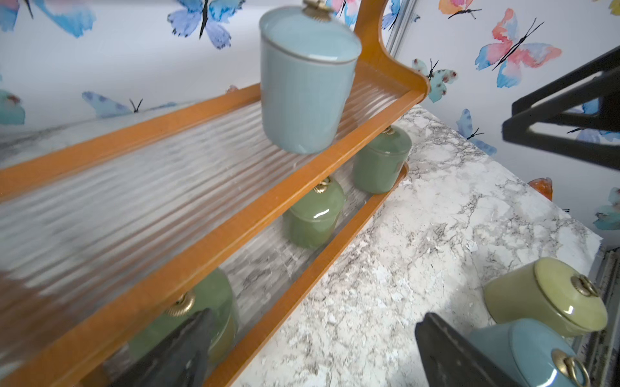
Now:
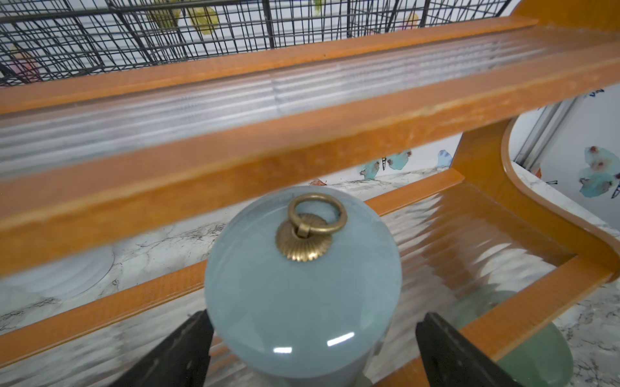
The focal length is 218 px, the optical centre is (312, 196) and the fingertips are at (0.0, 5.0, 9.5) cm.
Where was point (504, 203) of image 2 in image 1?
[380, 69]
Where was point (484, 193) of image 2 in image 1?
[370, 66]
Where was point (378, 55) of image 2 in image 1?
out of view
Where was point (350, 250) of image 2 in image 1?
[335, 27]
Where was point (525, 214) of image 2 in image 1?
[390, 73]
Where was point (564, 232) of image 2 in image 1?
[404, 78]
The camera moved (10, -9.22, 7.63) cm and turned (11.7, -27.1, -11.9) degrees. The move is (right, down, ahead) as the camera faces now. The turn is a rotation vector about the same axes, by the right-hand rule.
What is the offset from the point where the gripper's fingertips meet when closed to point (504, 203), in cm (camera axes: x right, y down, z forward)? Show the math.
In image 1: (380, 69)
Lens distortion: small, but non-square pixels can throw off triangulation
Estimated depth ≈ 21.2 cm
Right of the camera = (x - centre x) * depth / focal length = (504 - 312) * 21.2 / 218 = 18.7 cm
Down from the camera = (y - centre y) * depth / focal length = (203 - 196) * 21.2 / 218 = 0.7 cm
From the fingertips = (right, down, depth) - fingertips = (18.7, 0.7, 21.2) - (0.0, 5.0, 9.5) = (18.7, -4.3, 11.7) cm
Would closing now pinch that exact spot? no
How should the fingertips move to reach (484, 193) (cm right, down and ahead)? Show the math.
In image 1: (370, 66)
Lens distortion: small, but non-square pixels can throw off triangulation
Estimated depth ≈ 22.7 cm
Right of the camera = (x - centre x) * depth / focal length = (484 - 312) * 22.7 / 218 = 17.9 cm
Down from the camera = (y - centre y) * depth / focal length = (193 - 196) * 22.7 / 218 = -0.3 cm
From the fingertips = (right, down, depth) - fingertips = (17.9, -0.3, 22.7) - (0.0, 5.0, 9.5) = (17.9, -5.3, 13.2) cm
Would closing now pinch that exact spot? no
